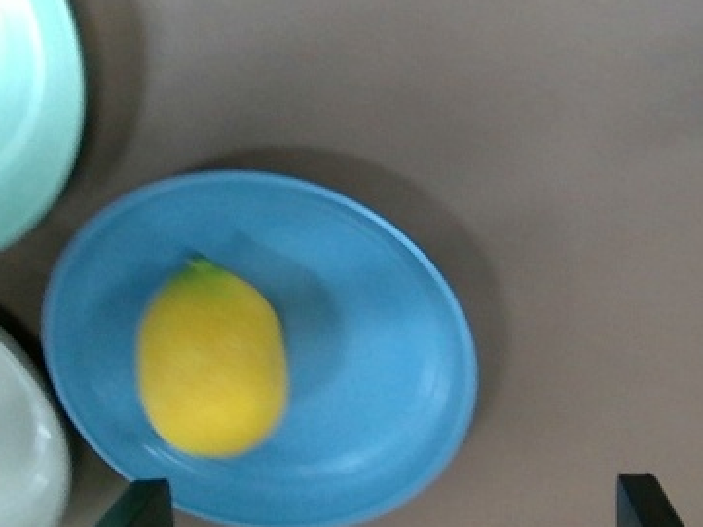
Is the lemon wider than what fits between fingers that open to 3 centimeters?
[A] No [B] Yes
B
The lemon stays put; if you carried the blue plate at pixel <378, 341> there, would you move it right or left across the image?
[A] left [B] right
A
